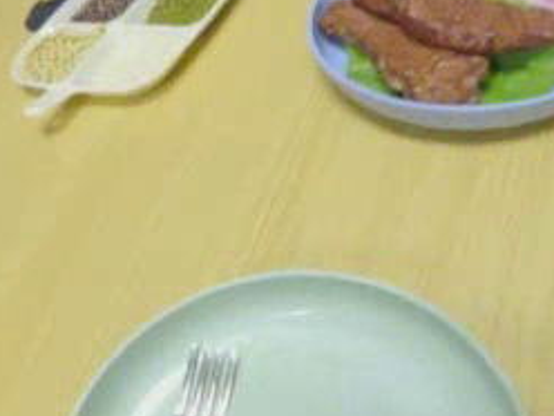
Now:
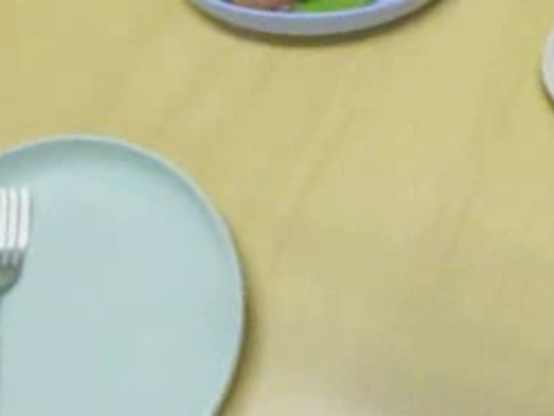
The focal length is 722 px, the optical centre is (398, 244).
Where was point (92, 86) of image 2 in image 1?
[268, 206]
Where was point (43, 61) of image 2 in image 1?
[198, 184]
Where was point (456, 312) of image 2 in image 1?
out of view
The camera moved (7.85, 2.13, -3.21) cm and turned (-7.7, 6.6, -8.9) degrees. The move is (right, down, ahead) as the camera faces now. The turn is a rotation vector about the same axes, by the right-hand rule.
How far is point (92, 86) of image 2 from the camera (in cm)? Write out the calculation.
Same point in image 1: (268, 206)
Lens distortion: too large to triangulate
Depth ≈ 39.2 cm
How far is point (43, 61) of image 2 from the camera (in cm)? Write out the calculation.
Same point in image 1: (198, 184)
Lens distortion: too large to triangulate
Depth ≈ 40.2 cm
